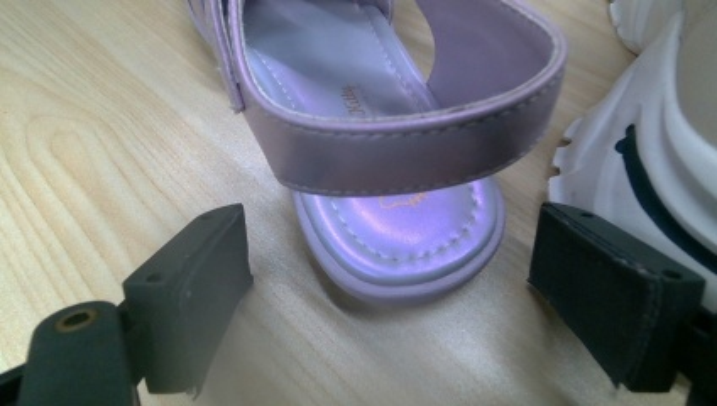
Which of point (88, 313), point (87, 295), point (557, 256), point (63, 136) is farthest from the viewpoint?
point (63, 136)

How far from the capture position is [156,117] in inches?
5.18

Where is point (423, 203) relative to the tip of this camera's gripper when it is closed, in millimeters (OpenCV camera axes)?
(8, -8, -17)

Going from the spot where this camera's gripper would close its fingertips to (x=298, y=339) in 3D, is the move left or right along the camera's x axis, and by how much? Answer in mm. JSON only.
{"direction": "left", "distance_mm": 24}

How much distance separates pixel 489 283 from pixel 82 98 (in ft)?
0.515

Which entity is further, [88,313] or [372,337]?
[372,337]

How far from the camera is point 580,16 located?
0.157m

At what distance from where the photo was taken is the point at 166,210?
11.3cm

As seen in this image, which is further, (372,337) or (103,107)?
(103,107)

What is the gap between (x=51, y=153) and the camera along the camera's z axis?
0.407 ft

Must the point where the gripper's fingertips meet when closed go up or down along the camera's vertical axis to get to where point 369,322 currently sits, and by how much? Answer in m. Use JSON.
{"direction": "down", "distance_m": 0.023}

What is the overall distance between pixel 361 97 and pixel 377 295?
2.12 inches

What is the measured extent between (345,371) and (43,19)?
0.641ft

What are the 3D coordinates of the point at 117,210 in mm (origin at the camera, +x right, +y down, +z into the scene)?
(-74, 2, 113)

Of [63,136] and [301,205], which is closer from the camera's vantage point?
[301,205]

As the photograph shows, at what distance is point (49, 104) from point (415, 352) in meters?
0.156

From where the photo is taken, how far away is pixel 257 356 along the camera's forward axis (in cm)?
9.2

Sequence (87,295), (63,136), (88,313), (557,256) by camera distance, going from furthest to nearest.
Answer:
(63,136) → (87,295) → (557,256) → (88,313)

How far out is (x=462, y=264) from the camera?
9.0cm

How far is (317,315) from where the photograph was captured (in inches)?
3.81

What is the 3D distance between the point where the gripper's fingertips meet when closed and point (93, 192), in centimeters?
9.4

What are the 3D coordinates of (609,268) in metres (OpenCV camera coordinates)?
(0.045, 0.012, 0.065)

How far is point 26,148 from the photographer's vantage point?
12.5cm

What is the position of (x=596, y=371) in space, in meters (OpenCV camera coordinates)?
(0.059, 0.041, 0.089)

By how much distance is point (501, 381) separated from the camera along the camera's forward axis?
8.8 centimetres

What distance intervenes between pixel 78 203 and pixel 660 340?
0.489 feet

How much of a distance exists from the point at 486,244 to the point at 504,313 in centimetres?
2.1
